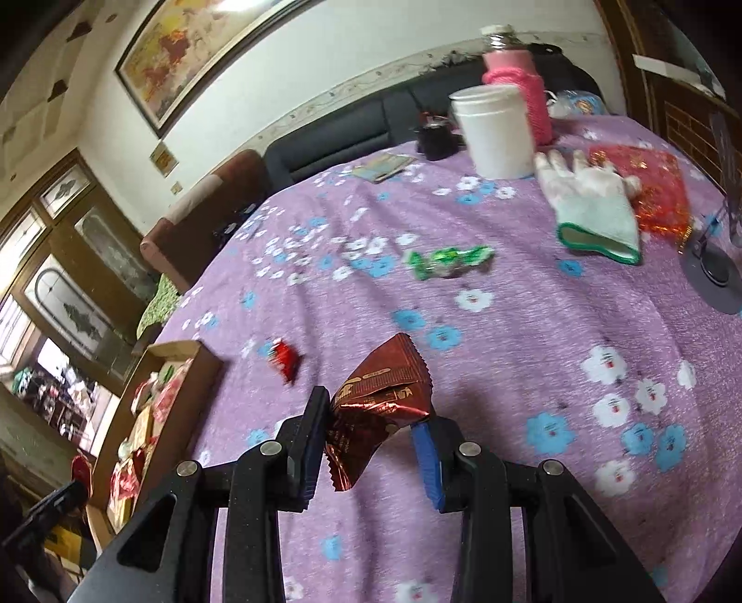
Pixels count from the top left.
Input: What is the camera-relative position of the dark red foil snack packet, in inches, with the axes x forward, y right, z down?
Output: (4.0, 0.3, 1.1)
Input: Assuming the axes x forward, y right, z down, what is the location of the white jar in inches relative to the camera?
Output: (8.9, 5.2, -7.6)
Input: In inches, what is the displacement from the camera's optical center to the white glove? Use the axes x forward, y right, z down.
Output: (6.4, 7.0, -3.6)
